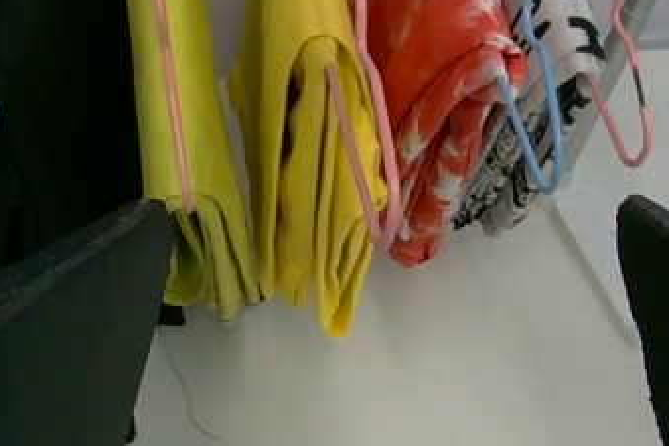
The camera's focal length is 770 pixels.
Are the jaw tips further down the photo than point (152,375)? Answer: no
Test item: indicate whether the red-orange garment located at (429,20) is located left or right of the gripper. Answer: right
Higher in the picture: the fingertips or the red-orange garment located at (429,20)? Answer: the red-orange garment located at (429,20)
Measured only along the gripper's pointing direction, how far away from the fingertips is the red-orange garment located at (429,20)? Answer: 0.227 m
